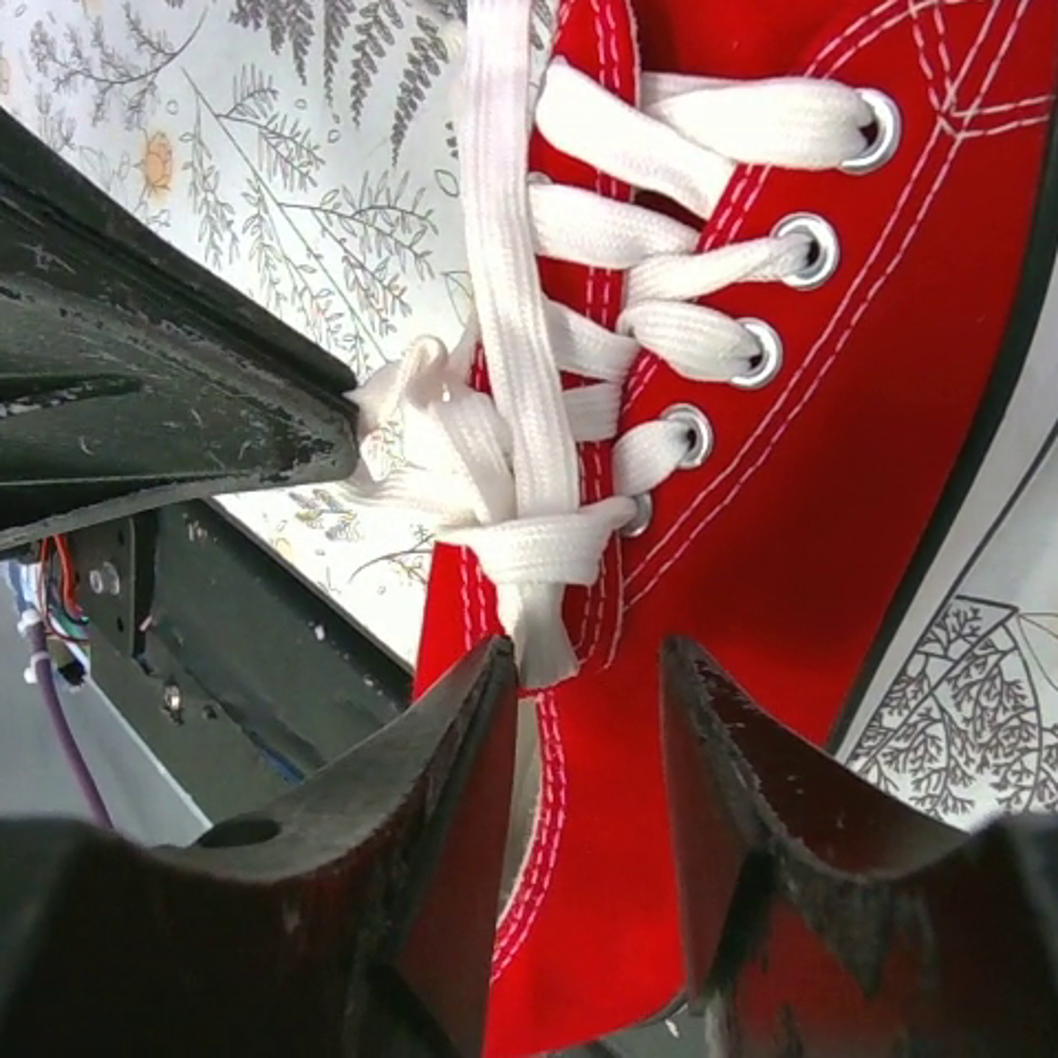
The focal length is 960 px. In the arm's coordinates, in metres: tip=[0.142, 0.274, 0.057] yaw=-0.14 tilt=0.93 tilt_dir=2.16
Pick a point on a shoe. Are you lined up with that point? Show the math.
Shoe: pixel (805, 192)
Spot straight below the gripper: (585, 656)
Gap right in the image ≈ 0.029 m
Gap up in the image ≈ 0.068 m
Image right, in the arm's axes = (cos(yaw), sin(yaw)) = (cos(-0.14), sin(-0.14)) = (0.990, -0.140)
Image up, in the arm's axes = (-sin(yaw), cos(yaw)) = (0.140, 0.990)
Move = gap right × image right + gap up × image up = 0.029 × (0.990, -0.140) + 0.068 × (0.140, 0.990) = (0.038, 0.063) m
Goal = tip + move = (0.142, 0.274) + (0.038, 0.063) = (0.180, 0.337) m
Length of the move = √(0.038² + 0.063²) = 0.074 m
Lined up (within 0.02 m)? 0.074 ≥ 0.02, so no
